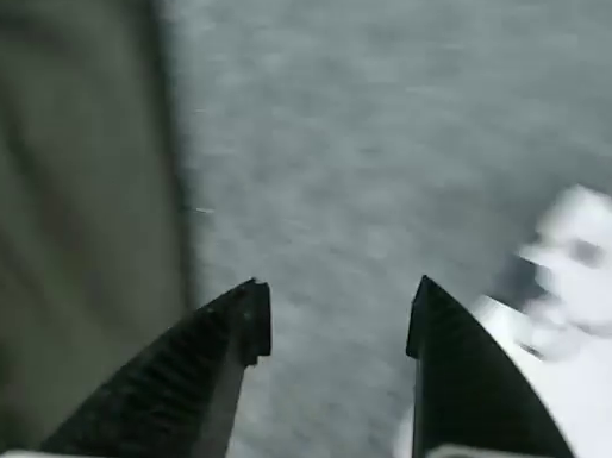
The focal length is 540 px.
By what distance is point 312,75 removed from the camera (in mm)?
209

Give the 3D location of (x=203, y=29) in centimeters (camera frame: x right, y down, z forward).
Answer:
(-3.9, -7.5, 20.3)

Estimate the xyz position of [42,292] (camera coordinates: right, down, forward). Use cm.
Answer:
(-11.0, 2.6, 22.7)

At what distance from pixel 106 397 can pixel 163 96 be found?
141 millimetres

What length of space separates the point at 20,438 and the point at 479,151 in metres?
0.24

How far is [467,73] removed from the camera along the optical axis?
0.21 metres

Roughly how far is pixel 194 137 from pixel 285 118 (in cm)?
3.6

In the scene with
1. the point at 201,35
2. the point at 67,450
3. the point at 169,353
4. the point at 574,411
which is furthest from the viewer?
the point at 574,411

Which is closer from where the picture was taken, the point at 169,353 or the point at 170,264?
the point at 169,353

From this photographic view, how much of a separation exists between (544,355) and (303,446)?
0.12 metres

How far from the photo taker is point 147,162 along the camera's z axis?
21.3 centimetres

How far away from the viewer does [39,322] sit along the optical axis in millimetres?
230

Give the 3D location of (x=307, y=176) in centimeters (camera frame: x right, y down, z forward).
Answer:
(0.1, -2.1, 21.8)

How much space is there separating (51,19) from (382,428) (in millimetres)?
220

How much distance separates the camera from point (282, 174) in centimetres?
21.8

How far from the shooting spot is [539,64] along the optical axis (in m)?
0.21

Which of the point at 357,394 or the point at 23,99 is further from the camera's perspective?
the point at 357,394

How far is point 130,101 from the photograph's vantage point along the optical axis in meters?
0.21

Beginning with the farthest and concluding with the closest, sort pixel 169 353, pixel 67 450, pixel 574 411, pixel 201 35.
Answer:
pixel 574 411
pixel 201 35
pixel 169 353
pixel 67 450

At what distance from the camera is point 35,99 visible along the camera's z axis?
20.6 cm

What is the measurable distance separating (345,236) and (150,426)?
0.15 m

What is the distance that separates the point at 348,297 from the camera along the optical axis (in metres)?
0.23
